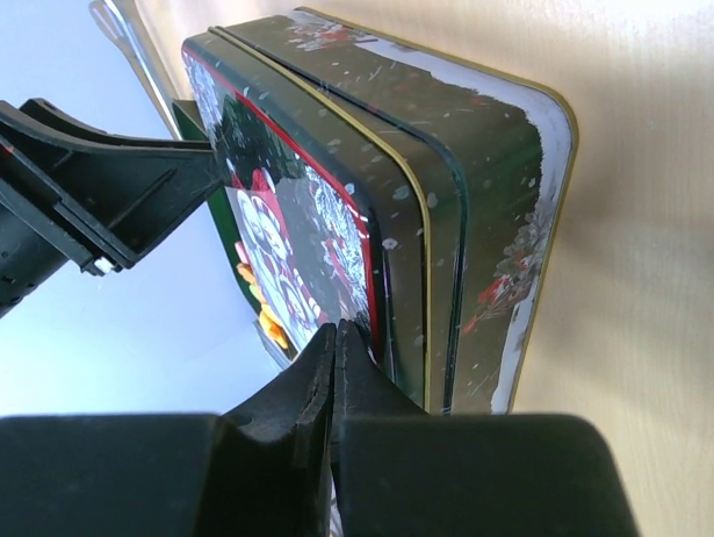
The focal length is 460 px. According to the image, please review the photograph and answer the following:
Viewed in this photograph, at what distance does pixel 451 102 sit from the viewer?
12.1cm

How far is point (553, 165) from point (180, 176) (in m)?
0.212

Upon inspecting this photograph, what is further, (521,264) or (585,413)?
(585,413)

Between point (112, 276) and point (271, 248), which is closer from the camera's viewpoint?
point (271, 248)

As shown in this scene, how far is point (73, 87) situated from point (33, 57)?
0.058m

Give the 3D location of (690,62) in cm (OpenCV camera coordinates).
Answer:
(6.8, -4.2, 9.2)

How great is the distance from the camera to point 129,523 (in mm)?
29

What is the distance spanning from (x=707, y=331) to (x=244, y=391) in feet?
3.115

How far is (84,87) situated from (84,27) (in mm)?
84

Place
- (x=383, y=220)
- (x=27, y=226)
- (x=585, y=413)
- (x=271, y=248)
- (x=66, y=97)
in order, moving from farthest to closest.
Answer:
1. (x=66, y=97)
2. (x=27, y=226)
3. (x=271, y=248)
4. (x=585, y=413)
5. (x=383, y=220)

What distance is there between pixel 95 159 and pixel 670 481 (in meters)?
0.296

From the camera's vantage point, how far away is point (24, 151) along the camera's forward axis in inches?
9.44

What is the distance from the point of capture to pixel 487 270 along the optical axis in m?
0.128

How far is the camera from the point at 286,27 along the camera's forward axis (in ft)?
0.613

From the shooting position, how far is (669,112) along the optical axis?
10.0 centimetres

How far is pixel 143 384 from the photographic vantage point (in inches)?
33.50

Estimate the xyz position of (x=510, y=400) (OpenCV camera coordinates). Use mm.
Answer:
(67, 58, 201)

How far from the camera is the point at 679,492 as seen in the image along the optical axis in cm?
14.9

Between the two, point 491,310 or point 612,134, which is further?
point 491,310

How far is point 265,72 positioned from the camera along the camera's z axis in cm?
15.8

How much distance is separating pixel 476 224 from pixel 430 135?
0.025m

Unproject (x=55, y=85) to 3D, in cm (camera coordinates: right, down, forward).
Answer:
(-44.4, -26.9, 66.7)

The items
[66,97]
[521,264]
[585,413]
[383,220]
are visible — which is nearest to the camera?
[383,220]
